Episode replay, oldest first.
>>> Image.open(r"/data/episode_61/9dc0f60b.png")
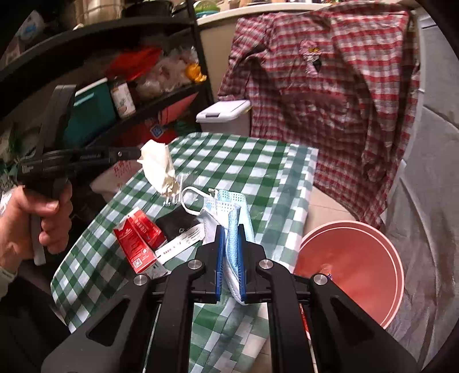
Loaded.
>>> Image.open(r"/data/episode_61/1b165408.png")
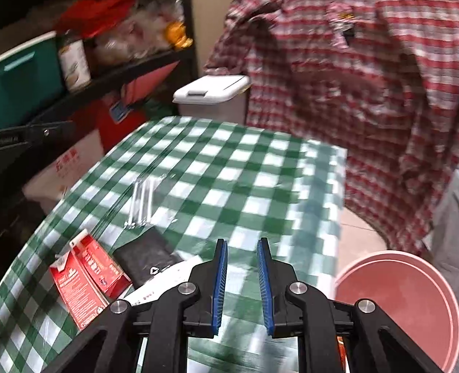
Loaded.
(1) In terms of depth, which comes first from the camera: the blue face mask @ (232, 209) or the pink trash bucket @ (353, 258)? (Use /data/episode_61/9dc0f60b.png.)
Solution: the blue face mask
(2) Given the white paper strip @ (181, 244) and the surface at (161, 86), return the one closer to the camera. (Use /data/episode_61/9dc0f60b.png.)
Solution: the white paper strip @ (181, 244)
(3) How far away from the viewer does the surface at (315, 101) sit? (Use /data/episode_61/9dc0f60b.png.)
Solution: ~0.548 metres
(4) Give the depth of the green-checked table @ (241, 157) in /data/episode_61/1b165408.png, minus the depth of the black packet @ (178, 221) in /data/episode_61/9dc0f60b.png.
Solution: 0.073 metres
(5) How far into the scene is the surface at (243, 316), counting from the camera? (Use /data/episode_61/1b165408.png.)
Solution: ~0.196 metres
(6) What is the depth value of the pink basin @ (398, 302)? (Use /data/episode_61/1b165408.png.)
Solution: ~0.276 metres
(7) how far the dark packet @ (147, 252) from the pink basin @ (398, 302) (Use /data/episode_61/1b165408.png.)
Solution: ~0.426 metres
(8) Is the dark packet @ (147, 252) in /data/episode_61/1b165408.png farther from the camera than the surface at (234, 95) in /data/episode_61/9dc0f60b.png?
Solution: no
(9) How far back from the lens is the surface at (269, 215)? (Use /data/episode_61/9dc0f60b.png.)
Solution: ~0.306 metres
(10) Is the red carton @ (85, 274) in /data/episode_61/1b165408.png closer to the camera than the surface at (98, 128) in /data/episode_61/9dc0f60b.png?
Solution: yes
